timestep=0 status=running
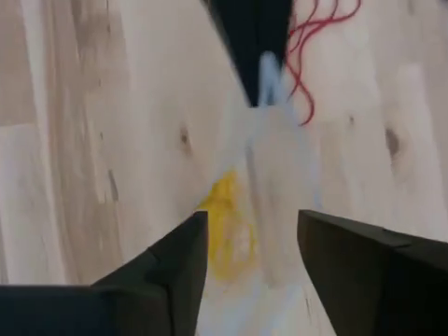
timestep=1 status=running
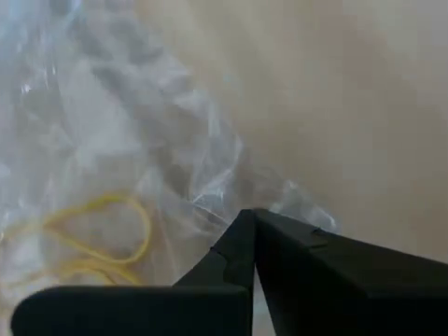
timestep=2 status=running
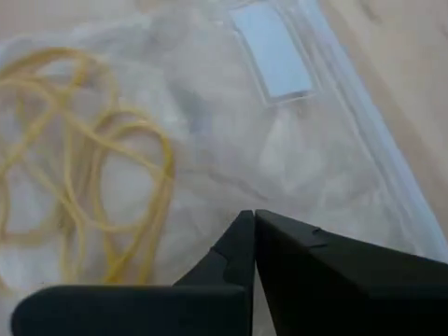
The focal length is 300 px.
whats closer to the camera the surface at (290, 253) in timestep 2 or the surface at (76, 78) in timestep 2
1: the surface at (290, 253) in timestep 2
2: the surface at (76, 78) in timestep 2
1
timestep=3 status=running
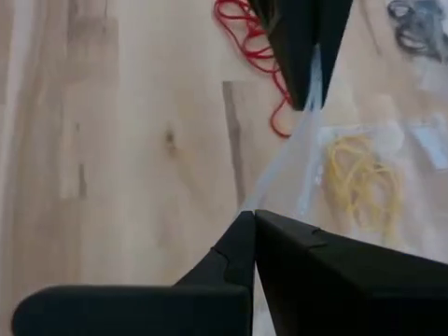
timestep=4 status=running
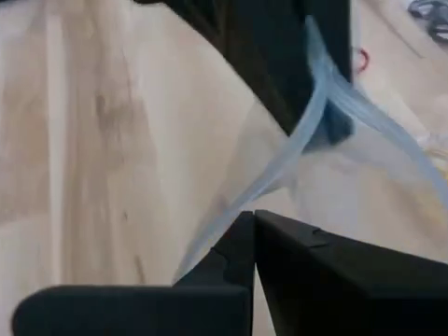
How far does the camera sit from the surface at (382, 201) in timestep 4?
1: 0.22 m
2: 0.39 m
1
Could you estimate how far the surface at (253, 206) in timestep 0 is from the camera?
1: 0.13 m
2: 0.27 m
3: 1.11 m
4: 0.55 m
2
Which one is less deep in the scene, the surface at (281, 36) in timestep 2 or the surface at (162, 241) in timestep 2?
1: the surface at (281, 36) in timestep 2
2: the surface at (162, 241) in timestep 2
2
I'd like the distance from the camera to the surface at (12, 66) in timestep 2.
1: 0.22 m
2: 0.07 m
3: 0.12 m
3
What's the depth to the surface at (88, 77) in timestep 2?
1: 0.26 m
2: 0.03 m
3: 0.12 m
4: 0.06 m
3
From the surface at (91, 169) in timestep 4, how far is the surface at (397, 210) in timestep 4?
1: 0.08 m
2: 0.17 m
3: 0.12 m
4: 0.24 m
4
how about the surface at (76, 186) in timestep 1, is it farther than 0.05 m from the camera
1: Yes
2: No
1
